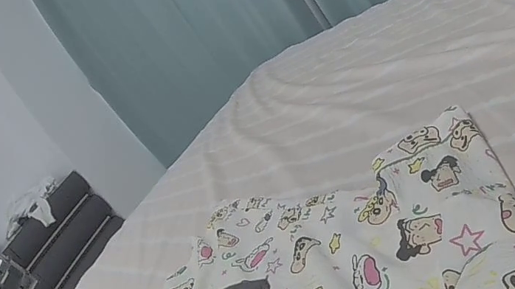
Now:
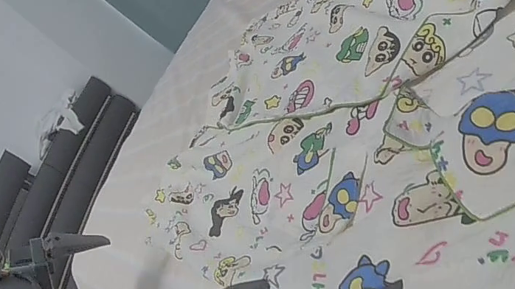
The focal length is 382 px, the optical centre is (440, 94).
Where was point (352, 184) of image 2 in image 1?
out of view
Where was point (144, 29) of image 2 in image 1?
[138, 136]
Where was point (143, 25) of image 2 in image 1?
[137, 132]
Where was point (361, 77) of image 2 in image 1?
out of view
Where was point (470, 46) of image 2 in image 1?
out of view
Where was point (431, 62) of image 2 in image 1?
out of view
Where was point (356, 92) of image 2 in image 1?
out of view
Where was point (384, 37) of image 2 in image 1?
out of view
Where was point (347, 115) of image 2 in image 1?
out of view
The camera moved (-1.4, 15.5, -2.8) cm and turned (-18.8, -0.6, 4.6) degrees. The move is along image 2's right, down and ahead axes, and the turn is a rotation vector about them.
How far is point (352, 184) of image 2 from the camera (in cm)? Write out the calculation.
Same point in image 1: out of view, so can't triangulate
Depth ≈ 29.4 cm
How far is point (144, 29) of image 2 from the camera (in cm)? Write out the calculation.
Same point in image 1: (138, 136)
Lens distortion: too large to triangulate
Depth ≈ 213.1 cm
